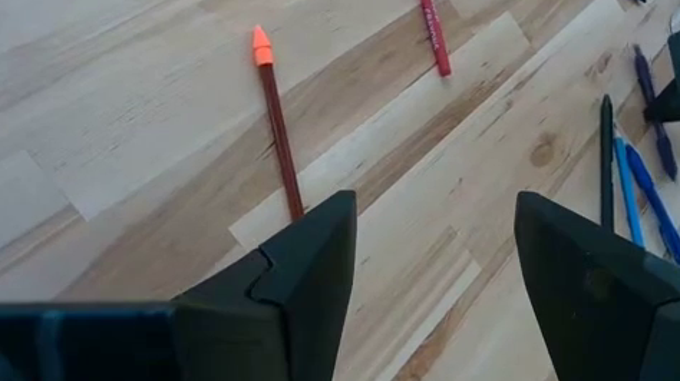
**Question:** If a push sent the red-brown pencil seen at 277,122 sliding toward the red crayon seen at 431,17, which direction would it head from the camera's viewpoint, right or left?
**Answer:** Right

**Question:** A crop window is centered on the red-brown pencil seen at 277,122. To re-center it on the red crayon seen at 431,17, which way should it slide, left or right?
**Answer:** Right

**Question:** If your eyes travel down the frame, which of the red crayon seen at 431,17 or the red-brown pencil seen at 277,122 is the final one they meet?
**Answer:** The red-brown pencil

**Question:** If the screen darkens row by row starting at the bottom, which of the red-brown pencil seen at 277,122 or the red crayon seen at 431,17 goes dark first?
**Answer:** The red-brown pencil

